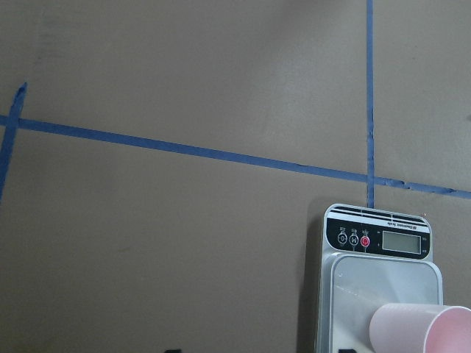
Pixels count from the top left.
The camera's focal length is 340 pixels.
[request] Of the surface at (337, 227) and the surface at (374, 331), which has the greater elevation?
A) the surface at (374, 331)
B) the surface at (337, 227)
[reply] A
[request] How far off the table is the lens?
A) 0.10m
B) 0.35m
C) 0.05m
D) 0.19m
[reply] B
